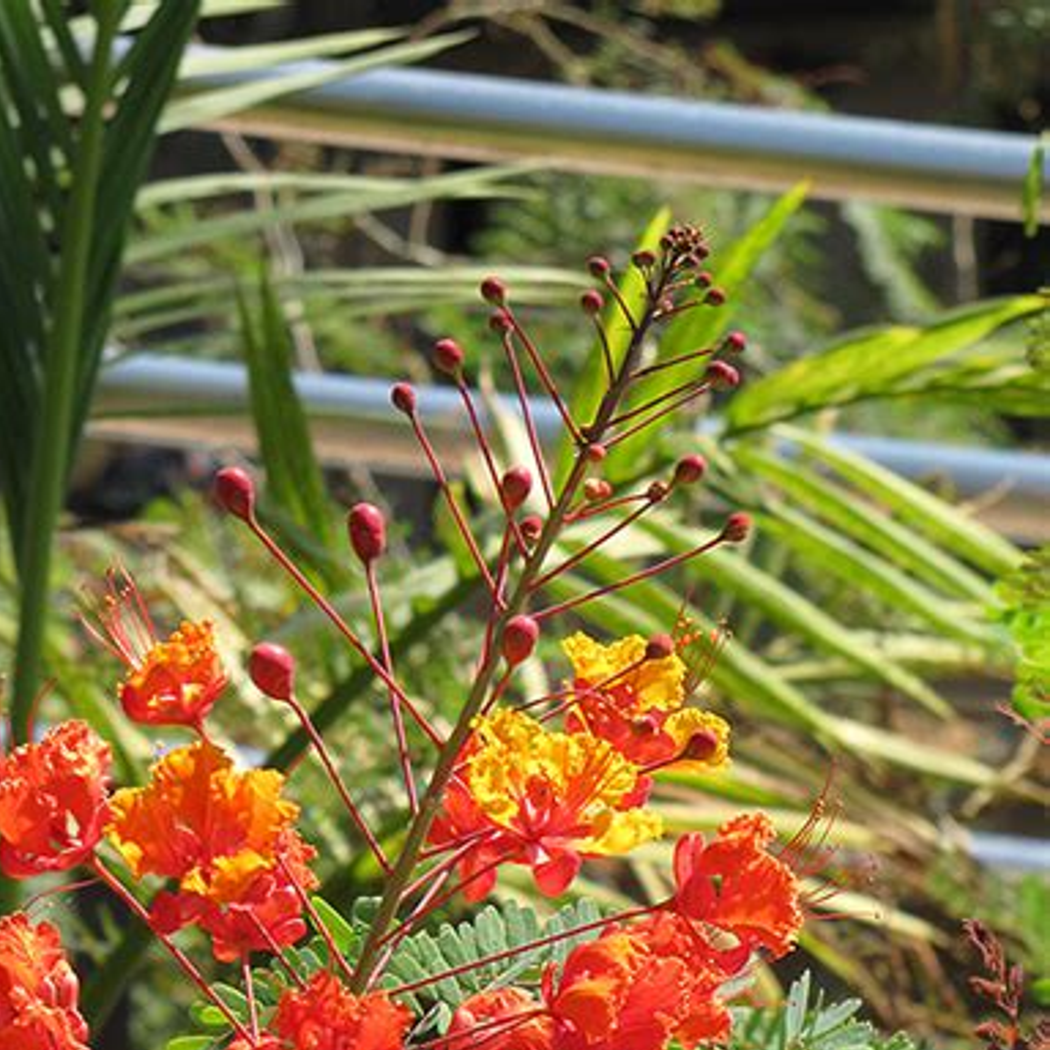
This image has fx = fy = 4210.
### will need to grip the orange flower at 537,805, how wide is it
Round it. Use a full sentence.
The breadth of the orange flower at 537,805 is about 5 centimetres.

